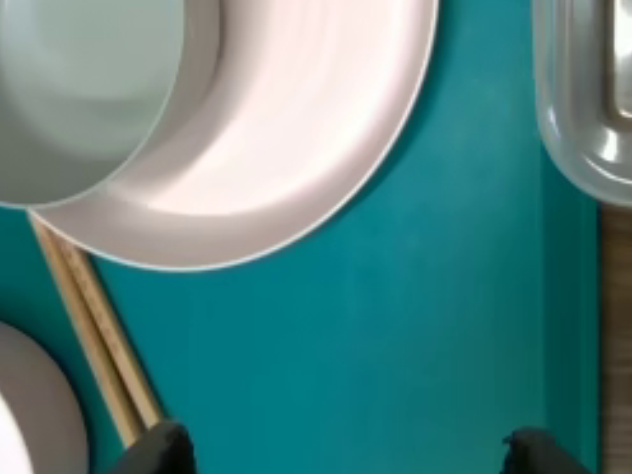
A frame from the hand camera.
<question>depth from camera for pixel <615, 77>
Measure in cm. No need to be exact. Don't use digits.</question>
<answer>Twenty-five centimetres</answer>
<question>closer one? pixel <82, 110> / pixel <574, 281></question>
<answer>Pixel <574, 281></answer>
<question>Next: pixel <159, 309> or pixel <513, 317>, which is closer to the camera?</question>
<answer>Pixel <513, 317></answer>
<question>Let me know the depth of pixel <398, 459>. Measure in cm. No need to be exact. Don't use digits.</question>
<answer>Twenty-nine centimetres</answer>
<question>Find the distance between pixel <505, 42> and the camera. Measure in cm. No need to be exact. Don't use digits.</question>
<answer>Twenty-six centimetres</answer>
